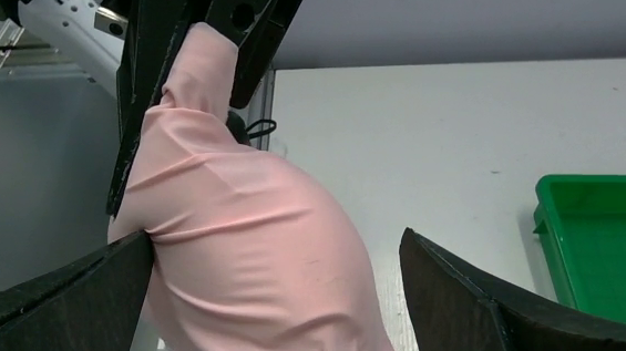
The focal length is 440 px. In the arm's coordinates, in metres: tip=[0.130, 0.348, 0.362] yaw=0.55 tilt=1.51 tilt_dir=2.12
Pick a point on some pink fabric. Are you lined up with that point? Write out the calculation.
Pink fabric: at (264, 305)
Going straight down, the gripper lands at: (273, 240)
Error right in the image ≈ -0.002 m
Error up in the image ≈ -0.025 m
Image right, in the arm's axes = (cos(yaw), sin(yaw)) = (cos(0.55), sin(0.55)) = (0.853, 0.523)
Image up, in the arm's axes = (-sin(yaw), cos(yaw)) = (-0.523, 0.853)
Move = error right · image right + error up · image up = -0.002 · (0.853, 0.523) + (-0.025) · (-0.523, 0.853) = (0.011, -0.022) m
New position = tip + move = (0.130, 0.348) + (0.011, -0.022) = (0.141, 0.326) m
Length of the move = √(0.011² + (-0.022)²) = 0.025 m
Lined up (within 0.02 m)? 0.025 ≥ 0.02, so no
